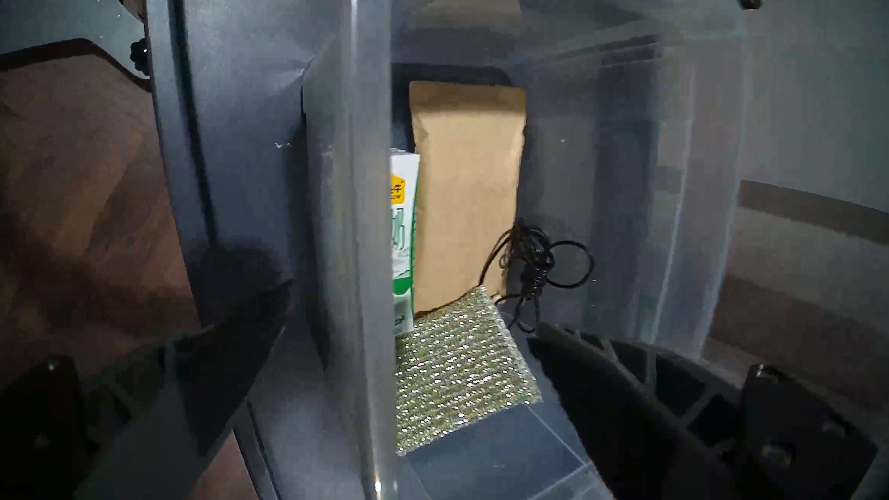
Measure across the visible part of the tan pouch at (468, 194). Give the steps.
Physical span: about 15.4 cm
Opposite edges: (466, 85), (471, 288)
Apparent span = sqrt((471 - 466)^2 + (288 - 85)^2) = 203 px
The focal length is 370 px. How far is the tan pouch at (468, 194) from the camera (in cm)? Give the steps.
Distance from the camera = focal length * physical span / apparent span = 370 * 15.4 / 203 = 28.1 cm
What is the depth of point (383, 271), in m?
0.090
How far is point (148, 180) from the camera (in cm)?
88.2
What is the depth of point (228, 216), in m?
0.226
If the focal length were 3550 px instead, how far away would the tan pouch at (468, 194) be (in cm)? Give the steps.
Distance from the camera = focal length * physical span / apparent span = 3550 * 15.4 / 203 = 269.3 cm
